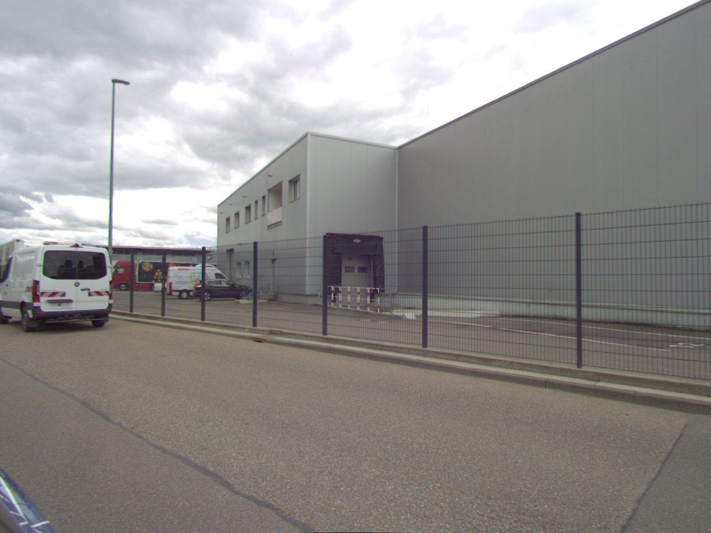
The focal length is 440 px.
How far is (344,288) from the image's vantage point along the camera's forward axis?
26.5m

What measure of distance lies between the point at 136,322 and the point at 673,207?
56.6 ft

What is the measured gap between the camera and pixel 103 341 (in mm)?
10230

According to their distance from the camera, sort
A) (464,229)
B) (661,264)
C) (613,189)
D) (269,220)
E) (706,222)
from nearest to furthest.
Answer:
(706,222)
(661,264)
(613,189)
(464,229)
(269,220)

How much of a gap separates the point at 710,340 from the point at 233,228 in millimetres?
37935

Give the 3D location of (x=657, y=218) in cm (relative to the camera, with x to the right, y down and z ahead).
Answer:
(958, -147, 1406)

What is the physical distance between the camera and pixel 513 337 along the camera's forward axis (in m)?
11.2

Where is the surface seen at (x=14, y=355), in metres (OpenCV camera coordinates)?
(-6.42, 1.63, 8.37)

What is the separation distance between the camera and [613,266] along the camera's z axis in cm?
1528

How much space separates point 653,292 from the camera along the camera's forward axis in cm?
1411

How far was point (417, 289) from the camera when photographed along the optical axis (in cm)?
2554

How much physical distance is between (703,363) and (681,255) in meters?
7.61

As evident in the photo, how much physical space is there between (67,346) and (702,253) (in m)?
16.7

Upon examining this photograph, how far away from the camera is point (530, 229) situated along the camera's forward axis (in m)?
18.4

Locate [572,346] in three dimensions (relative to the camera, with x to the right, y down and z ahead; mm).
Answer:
(4622, 1655, 9454)

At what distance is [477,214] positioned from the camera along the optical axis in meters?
21.3

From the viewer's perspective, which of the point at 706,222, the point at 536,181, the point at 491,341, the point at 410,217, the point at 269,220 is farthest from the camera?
the point at 269,220

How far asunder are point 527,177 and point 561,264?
3.93m

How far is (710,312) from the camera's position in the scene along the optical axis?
1258cm

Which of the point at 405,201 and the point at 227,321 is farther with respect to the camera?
the point at 405,201

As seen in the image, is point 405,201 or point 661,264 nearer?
point 661,264

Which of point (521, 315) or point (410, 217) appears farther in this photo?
point (410, 217)

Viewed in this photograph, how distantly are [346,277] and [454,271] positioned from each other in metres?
6.72
